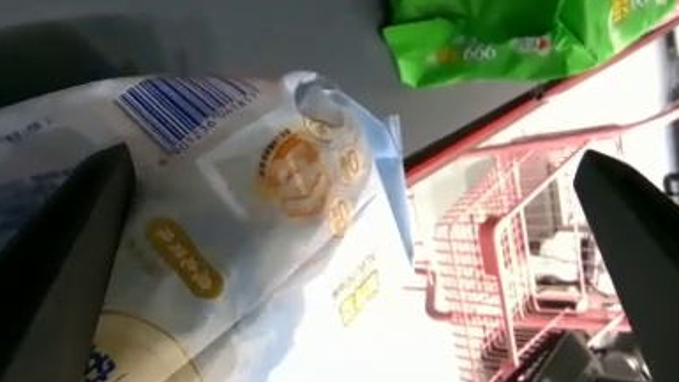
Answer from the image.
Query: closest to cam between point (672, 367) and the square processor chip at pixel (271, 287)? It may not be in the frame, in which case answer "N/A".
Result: N/A
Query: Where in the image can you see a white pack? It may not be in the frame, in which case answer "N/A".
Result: (193, 220)
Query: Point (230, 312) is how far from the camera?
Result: 11.3 cm
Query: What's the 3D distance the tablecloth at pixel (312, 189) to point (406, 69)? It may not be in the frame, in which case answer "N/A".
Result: N/A
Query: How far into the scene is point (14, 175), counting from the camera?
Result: 11.0 cm
